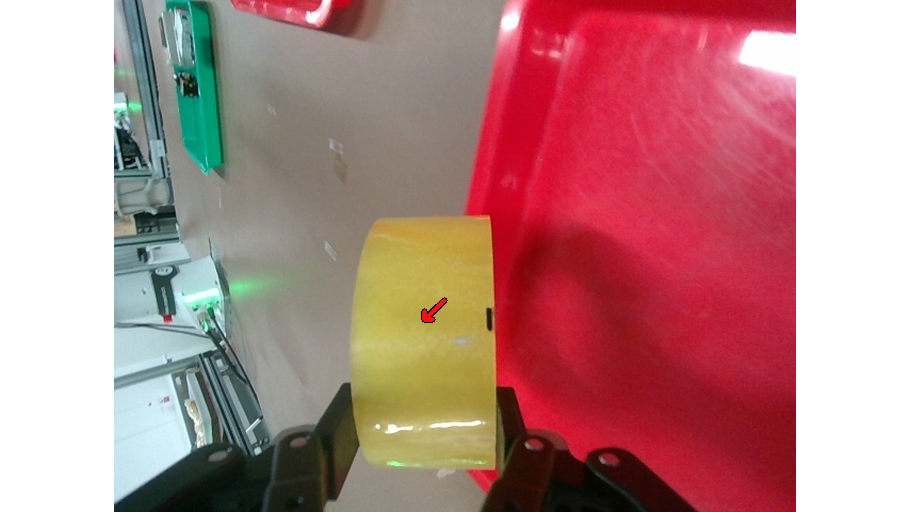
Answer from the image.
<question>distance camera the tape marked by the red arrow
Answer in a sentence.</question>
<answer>The tape marked by the red arrow is at a depth of 13.6 centimetres.</answer>
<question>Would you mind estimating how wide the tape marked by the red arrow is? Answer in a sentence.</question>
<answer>From the image, the width of the tape marked by the red arrow is estimated at 4.7 centimetres.</answer>
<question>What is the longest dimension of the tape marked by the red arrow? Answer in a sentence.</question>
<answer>Tip to tip, the tape marked by the red arrow measures about 9.4 centimetres.</answer>
